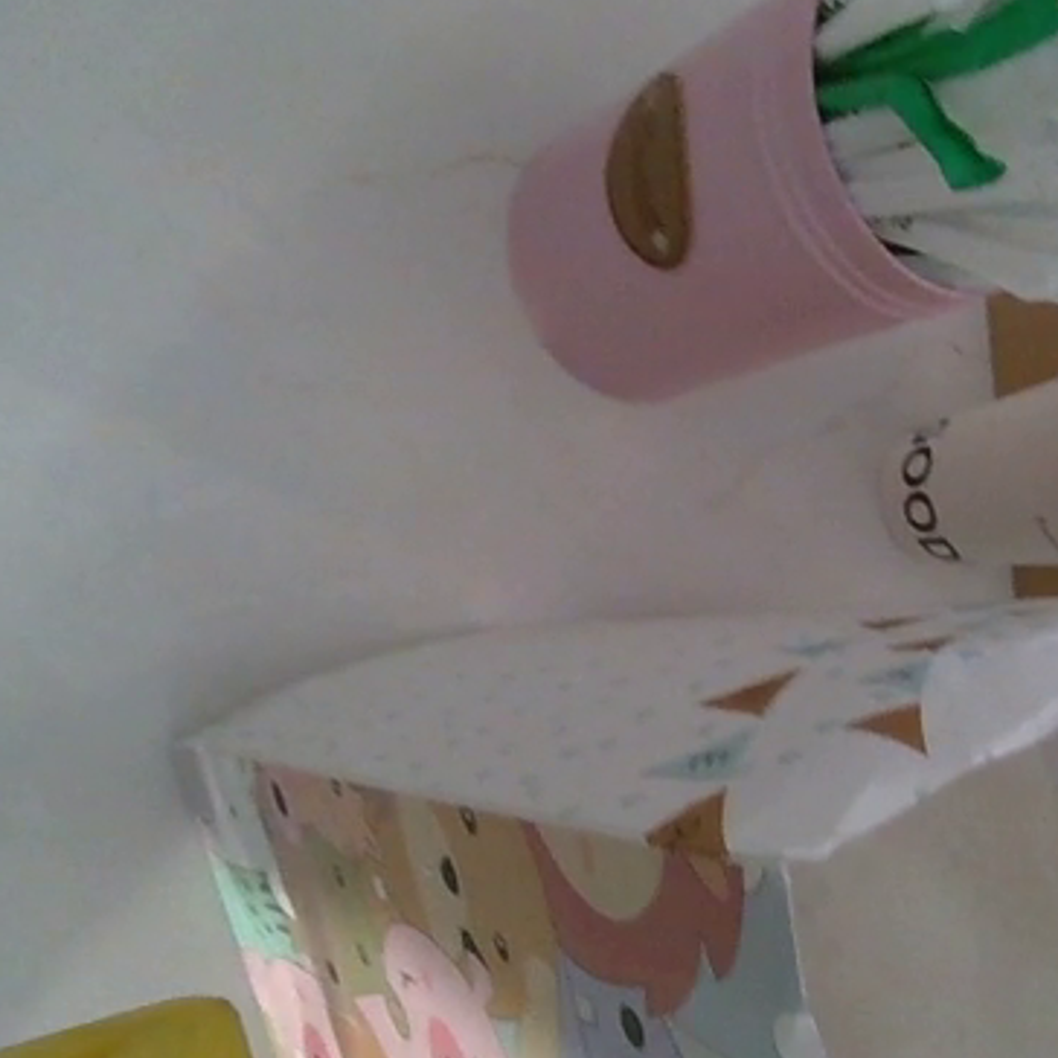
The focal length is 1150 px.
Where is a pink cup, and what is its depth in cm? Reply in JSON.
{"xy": [690, 248], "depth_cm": 34.2}
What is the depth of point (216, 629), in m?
0.342
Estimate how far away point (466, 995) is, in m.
0.202
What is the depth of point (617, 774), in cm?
16.4
